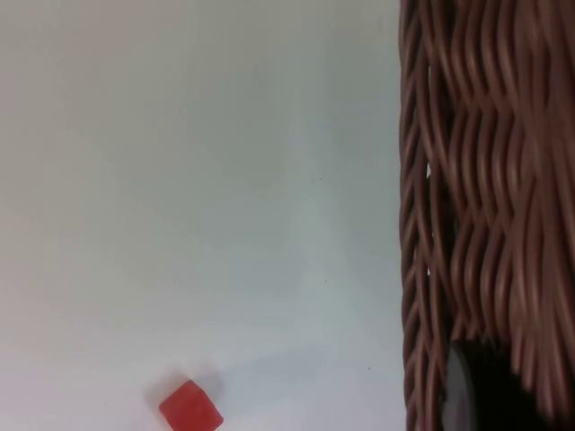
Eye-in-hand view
Q1. Based on this photo, what's the distance between the spot at <235, 277> and the spot at <173, 58> in millimetres?
A1. 163 millimeters

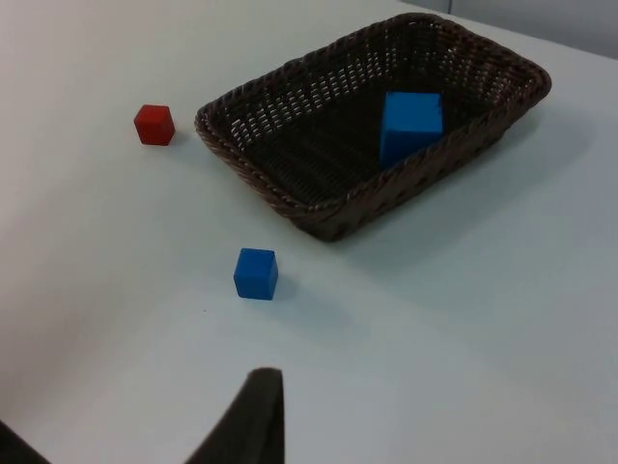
Q2. Based on this photo, what's the distance between the spot at <565, 327> and the spot at <612, 74> in millimetres?
A2. 353 millimeters

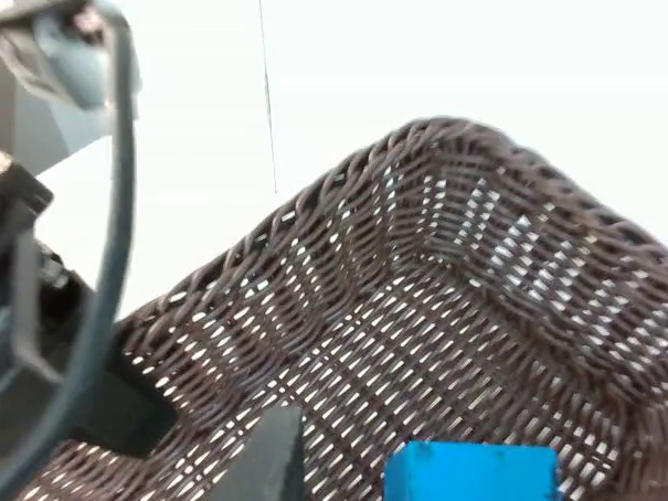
Q3. Based on this photo, what's the distance between the spot at <29, 123> and the spot at <525, 134> in millimetres?
A3. 870 millimeters

